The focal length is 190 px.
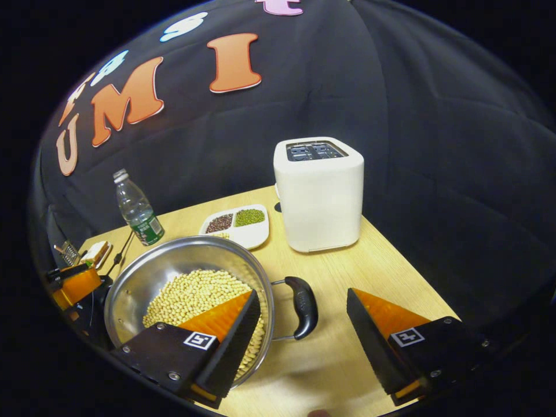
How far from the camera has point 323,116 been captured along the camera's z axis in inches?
22.28

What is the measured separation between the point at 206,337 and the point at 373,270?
243mm

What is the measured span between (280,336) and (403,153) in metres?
0.733

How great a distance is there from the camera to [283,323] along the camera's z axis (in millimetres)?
192

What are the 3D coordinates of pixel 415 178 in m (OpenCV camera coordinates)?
(0.503, -0.131, 0.544)

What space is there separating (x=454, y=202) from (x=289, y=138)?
0.625m

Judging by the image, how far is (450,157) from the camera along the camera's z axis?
1.238 ft

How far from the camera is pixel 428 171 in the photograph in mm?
481

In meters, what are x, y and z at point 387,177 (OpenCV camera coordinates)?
(0.459, -0.153, 0.679)

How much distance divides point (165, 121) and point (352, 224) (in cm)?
63.5

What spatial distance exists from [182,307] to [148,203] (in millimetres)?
224

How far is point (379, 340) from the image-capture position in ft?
0.205

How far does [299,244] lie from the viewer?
28.0 cm

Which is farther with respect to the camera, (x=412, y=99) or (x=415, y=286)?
(x=412, y=99)

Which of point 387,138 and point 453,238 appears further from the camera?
point 387,138

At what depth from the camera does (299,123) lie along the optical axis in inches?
22.64

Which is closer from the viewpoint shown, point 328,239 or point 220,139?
point 328,239

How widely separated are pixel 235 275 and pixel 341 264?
0.530 feet

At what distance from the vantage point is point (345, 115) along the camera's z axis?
0.566 m

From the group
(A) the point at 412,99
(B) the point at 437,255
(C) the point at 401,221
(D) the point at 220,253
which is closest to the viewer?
(D) the point at 220,253

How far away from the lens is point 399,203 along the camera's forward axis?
0.652 m

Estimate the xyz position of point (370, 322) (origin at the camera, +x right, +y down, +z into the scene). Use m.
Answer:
(0.054, 0.079, 0.083)

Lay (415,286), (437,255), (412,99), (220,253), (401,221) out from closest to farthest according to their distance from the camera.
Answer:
(415,286), (220,253), (412,99), (437,255), (401,221)
